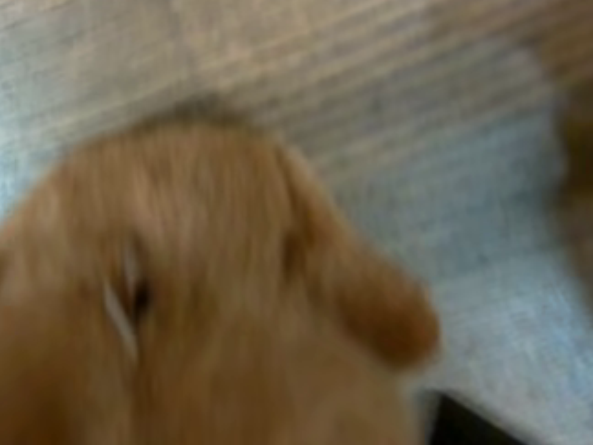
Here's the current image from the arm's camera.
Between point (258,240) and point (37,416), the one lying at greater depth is point (258,240).
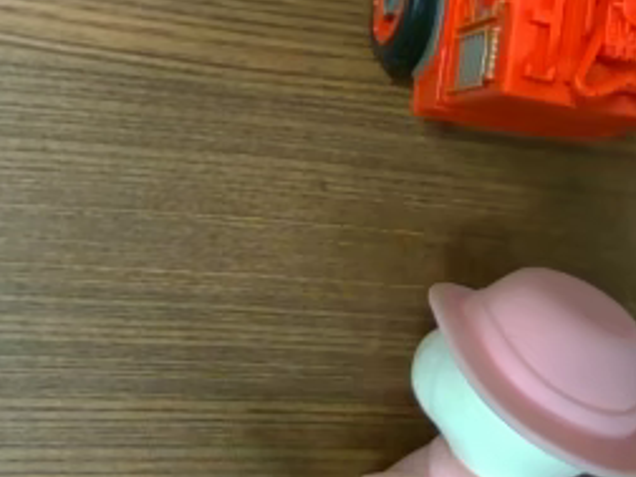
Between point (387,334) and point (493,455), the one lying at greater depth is point (387,334).
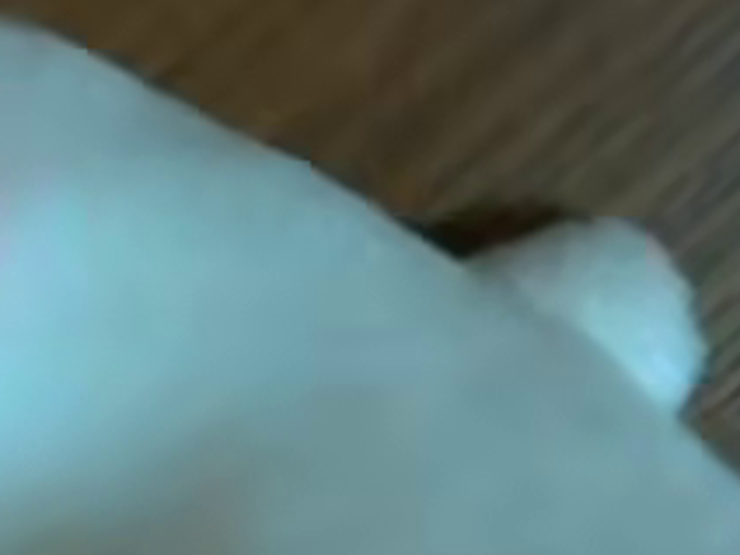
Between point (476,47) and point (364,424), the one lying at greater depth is point (476,47).
